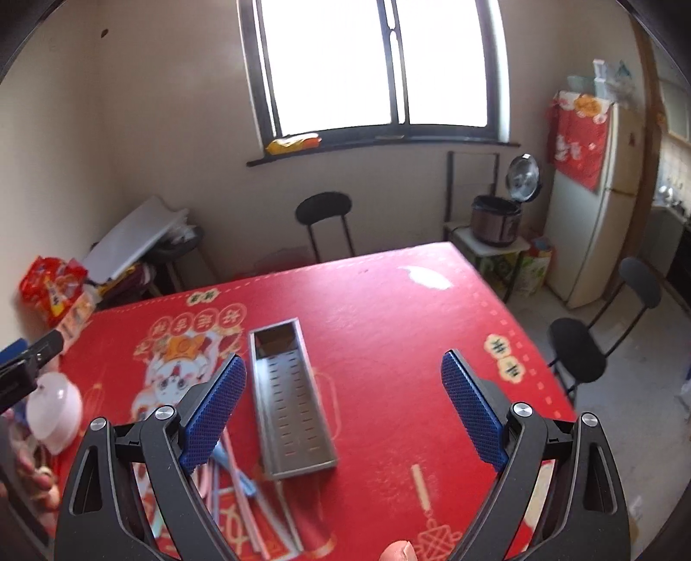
**Compute the depth of point (503, 278) in camera coordinates. Give it in meters. Leave out the unit.**
1.525

**Is the camera more than 3 meters away from point (547, 296)?**
no

**Is it point (160, 247) or point (309, 261) that's closer to the camera?**
point (160, 247)

**What's the distance to point (219, 163) from the camera position? Give it in meters. Leave out the unit.**
1.117

**Looking at this photo, is point (546, 403) or point (437, 327) farther from where the picture was taken?**
point (437, 327)

